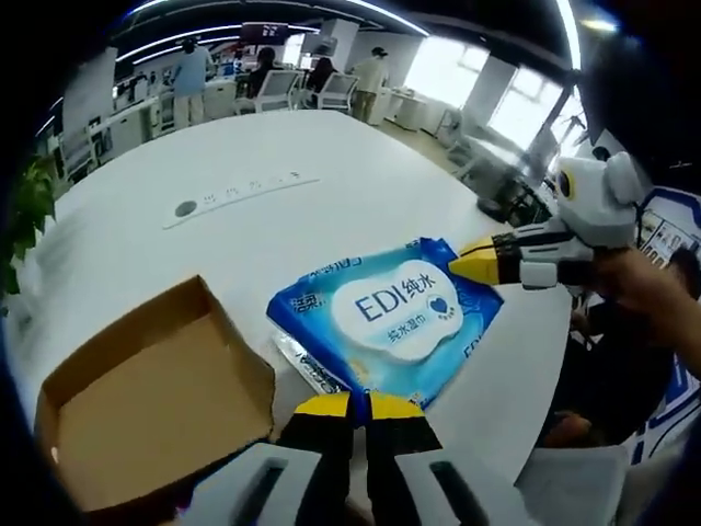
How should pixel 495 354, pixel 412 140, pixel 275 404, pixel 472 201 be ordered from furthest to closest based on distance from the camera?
pixel 412 140
pixel 472 201
pixel 495 354
pixel 275 404

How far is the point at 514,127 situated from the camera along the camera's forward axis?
100.48 inches

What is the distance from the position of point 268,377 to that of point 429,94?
4.937 m

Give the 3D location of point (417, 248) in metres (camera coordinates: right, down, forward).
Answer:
(0.051, -0.033, 0.202)

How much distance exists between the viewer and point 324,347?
126 millimetres

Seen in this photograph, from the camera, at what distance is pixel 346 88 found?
6.462 feet

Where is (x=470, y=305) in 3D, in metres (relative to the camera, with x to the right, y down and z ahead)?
(0.090, 0.017, 0.175)

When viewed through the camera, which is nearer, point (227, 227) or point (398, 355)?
point (398, 355)

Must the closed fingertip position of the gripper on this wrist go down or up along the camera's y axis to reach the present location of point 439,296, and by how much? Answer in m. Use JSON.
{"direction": "up", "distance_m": 0.042}

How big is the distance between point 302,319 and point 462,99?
185.09 inches

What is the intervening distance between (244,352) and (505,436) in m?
0.299

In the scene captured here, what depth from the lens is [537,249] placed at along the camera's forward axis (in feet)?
0.465

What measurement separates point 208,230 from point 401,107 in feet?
14.457

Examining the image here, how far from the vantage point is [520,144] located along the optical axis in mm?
2636

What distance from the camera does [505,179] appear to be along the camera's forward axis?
707 mm

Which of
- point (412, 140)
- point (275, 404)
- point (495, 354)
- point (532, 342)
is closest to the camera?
point (275, 404)

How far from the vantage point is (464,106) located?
287.4cm

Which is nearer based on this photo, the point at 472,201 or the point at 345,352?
the point at 345,352

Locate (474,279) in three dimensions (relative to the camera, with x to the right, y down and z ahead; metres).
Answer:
(0.096, -0.004, 0.179)

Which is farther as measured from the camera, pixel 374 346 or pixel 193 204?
pixel 193 204

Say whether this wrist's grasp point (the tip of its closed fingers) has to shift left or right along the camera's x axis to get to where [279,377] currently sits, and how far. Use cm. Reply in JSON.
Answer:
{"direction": "left", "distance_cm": 7.2}

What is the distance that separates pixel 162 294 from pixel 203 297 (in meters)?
0.043

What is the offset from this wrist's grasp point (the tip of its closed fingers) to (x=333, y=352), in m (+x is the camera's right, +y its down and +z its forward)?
(-0.013, -0.012, 0.002)

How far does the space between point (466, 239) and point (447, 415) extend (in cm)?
32.7

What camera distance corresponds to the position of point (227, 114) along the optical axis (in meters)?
1.680

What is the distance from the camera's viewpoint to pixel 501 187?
0.734m

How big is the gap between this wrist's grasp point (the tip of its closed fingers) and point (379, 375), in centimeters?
1.4
